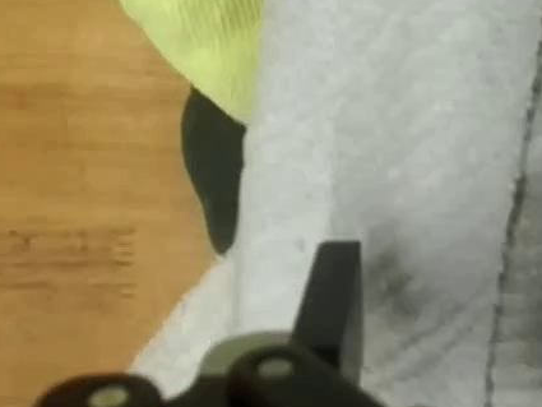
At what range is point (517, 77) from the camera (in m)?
0.160

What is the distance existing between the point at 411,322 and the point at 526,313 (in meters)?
0.021

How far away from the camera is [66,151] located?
0.299 m

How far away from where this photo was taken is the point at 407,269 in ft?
0.557

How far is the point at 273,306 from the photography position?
18.7 centimetres

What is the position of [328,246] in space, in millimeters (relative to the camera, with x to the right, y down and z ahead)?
(9, 7, 152)

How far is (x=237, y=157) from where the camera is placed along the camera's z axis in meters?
0.270

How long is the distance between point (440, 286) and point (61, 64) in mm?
167

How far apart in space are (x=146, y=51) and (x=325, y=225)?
0.414ft

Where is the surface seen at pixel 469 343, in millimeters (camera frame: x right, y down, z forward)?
(36, 26, 169)

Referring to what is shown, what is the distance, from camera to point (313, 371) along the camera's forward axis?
11.7 cm

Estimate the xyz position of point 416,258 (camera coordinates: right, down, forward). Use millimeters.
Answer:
(26, 10, 169)

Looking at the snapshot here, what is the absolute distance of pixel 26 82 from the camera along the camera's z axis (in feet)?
0.985

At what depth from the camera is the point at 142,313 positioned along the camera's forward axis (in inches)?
11.77

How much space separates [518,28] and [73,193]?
177mm

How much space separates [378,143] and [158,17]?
83 millimetres

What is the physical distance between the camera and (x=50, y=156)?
30.1cm
